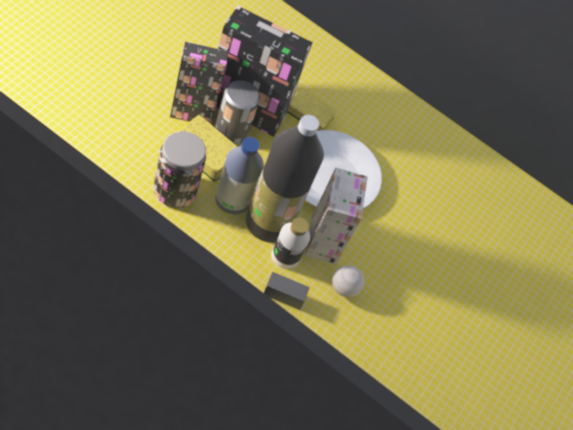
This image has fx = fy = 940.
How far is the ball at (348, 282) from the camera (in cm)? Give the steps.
Real size ≈ 5.5 cm
Edge pixels: (348, 265), (348, 296)
Apparent size = 296 - 265 = 31 px
Depth = focal length * real size / apparent size = 940 * 5.5 / 31 = 166.8 cm
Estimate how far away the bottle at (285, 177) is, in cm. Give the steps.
Real size ≈ 8.4 cm
Edge pixels: (263, 168), (310, 187)
Apparent size = sqrt((310 - 263)^2 + (187 - 168)^2) = 51 px
Depth = focal length * real size / apparent size = 940 * 8.4 / 51 = 154.8 cm
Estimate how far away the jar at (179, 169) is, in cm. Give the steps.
Real size ≈ 7.9 cm
Edge pixels: (157, 163), (202, 175)
Apparent size = sqrt((202 - 157)^2 + (175 - 163)^2) = 47 px
Depth = focal length * real size / apparent size = 940 * 7.9 / 47 = 158.0 cm
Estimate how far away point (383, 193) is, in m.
1.843
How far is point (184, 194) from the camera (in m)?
1.682
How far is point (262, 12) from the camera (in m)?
2.021
